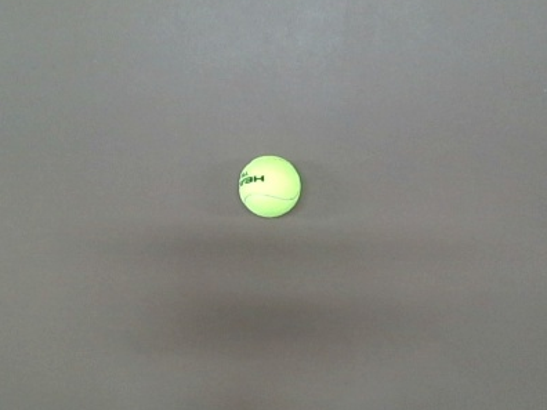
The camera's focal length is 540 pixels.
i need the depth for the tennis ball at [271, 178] It's roughly 54.7 centimeters from the lens.
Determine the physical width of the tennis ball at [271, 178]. Close to 6.3 centimeters.
